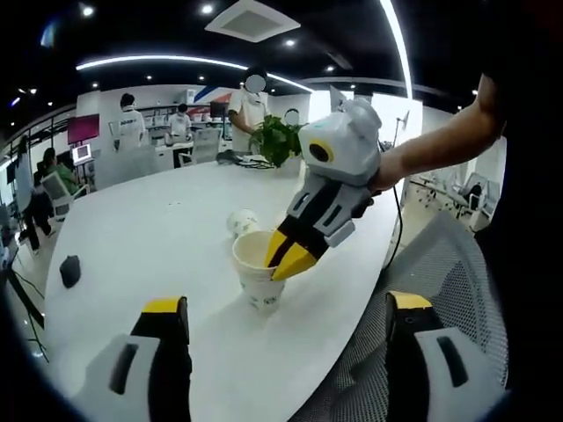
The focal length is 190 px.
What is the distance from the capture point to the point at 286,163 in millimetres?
918

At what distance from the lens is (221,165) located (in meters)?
1.12

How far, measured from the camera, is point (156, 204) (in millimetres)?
534

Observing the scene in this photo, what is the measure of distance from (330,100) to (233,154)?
1.43 metres

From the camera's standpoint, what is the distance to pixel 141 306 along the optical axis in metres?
0.20

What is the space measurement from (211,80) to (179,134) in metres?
2.72

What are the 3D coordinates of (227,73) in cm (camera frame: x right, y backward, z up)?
(-177.5, -434.1, 421.0)

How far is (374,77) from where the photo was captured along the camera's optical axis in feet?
12.32

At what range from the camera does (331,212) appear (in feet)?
0.61

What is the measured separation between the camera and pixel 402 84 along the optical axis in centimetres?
345.6

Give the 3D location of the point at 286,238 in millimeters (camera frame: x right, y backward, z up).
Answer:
(1, -197, -30)

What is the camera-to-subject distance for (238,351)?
0.18m

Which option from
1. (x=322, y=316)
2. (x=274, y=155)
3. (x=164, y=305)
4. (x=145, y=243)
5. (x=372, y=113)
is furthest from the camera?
(x=274, y=155)

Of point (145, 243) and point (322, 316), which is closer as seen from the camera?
point (322, 316)

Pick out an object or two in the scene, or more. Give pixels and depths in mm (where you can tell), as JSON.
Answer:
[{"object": "table", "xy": [133, 236], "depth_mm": 352}, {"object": "upright paper cup", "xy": [259, 272], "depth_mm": 191}, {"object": "mesh-backed grey chair", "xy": [439, 264]}]

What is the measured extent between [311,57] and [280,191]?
4.72 meters

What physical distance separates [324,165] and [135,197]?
768mm

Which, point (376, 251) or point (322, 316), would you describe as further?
point (376, 251)
